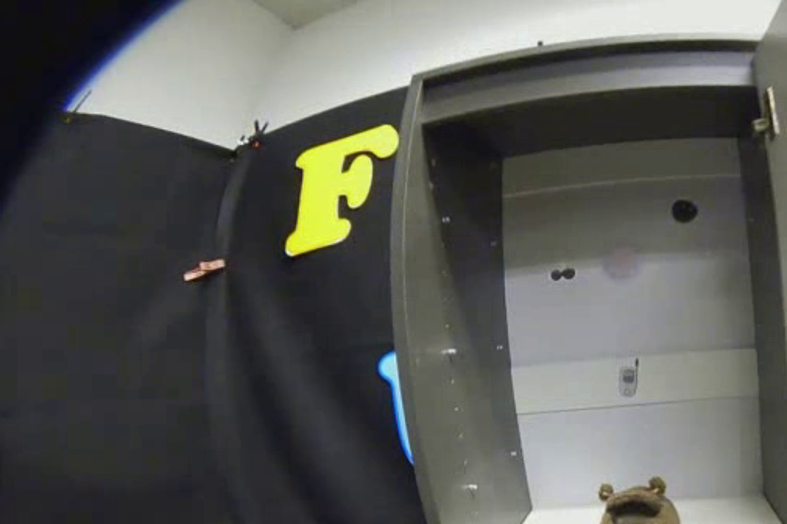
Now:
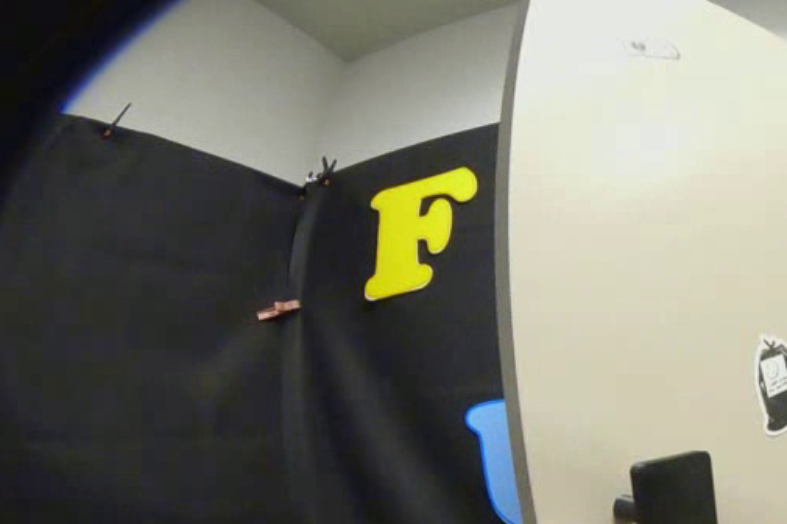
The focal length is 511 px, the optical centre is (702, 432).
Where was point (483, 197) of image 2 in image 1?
[399, 152]
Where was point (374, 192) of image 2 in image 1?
[300, 151]
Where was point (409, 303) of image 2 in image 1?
[326, 257]
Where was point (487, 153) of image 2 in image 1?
[411, 106]
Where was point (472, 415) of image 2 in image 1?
[384, 364]
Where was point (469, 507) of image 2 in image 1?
[380, 456]
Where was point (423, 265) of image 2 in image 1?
[341, 220]
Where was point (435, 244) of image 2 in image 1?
[355, 198]
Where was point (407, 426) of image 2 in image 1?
[324, 379]
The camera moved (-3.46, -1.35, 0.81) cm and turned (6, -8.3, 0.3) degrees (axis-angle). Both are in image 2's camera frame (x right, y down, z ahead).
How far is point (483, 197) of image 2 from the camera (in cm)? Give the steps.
In image 1: (399, 152)
Lens distortion: too large to triangulate
Depth ≈ 85.3 cm
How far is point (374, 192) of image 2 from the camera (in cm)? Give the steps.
In image 1: (300, 151)
Lens distortion: too large to triangulate
Depth ≈ 84.8 cm
